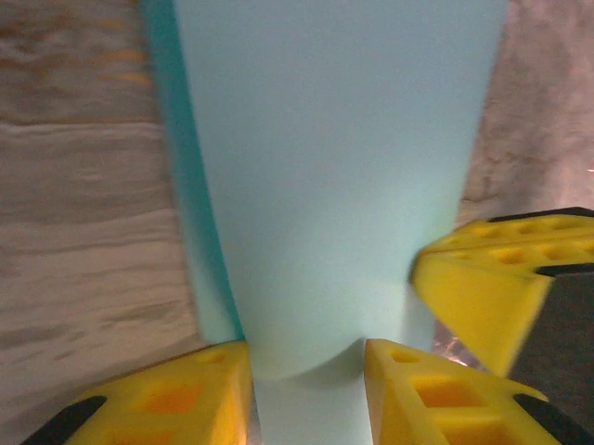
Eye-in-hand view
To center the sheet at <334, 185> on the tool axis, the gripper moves 0.3 in to the right and 1.6 in up.
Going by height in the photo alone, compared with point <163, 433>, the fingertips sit higher.
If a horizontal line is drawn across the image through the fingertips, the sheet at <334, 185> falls above it.
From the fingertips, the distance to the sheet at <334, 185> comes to 1.8 in.
